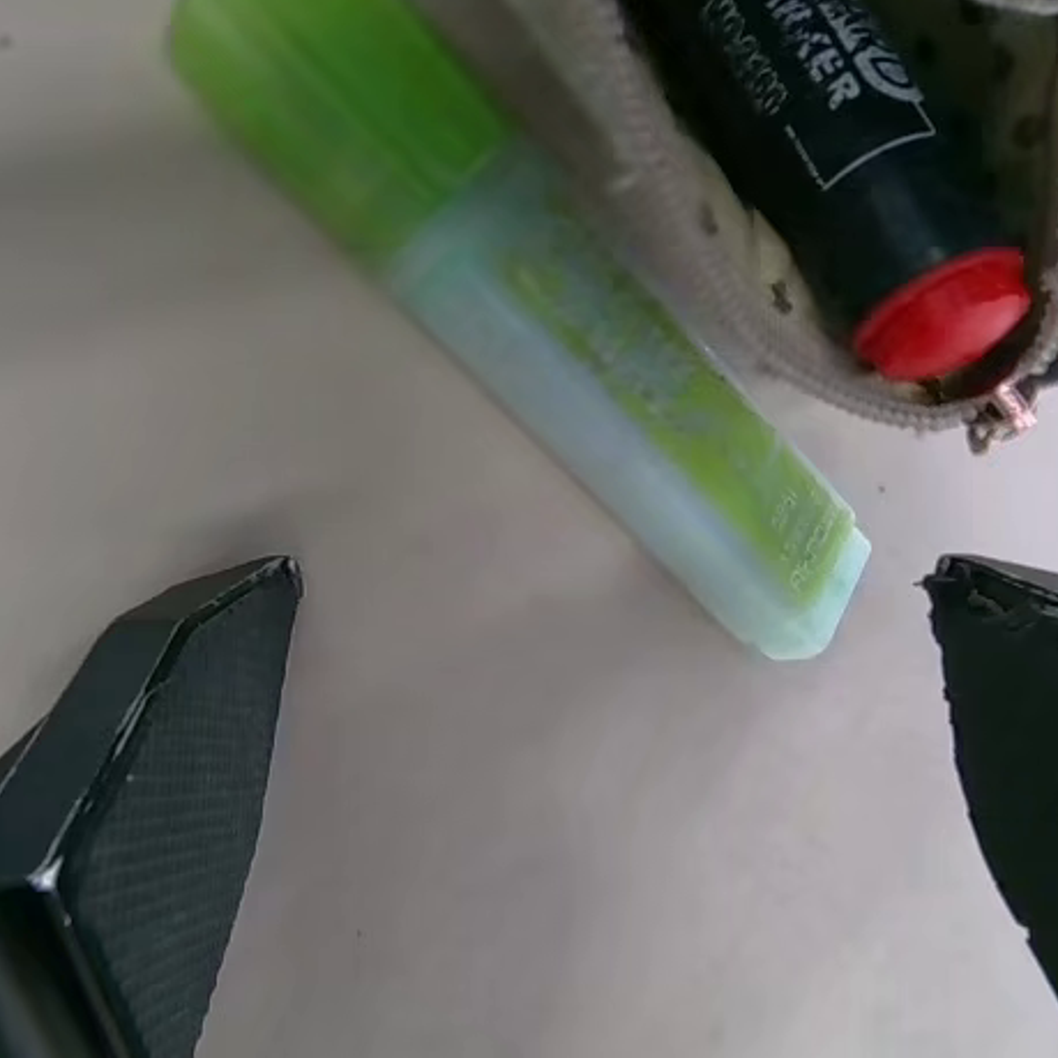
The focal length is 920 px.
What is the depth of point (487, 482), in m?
0.12
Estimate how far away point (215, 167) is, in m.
0.11
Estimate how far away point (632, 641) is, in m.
0.13
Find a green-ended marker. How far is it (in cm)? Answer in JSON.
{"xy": [305, 54], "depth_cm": 10.1}
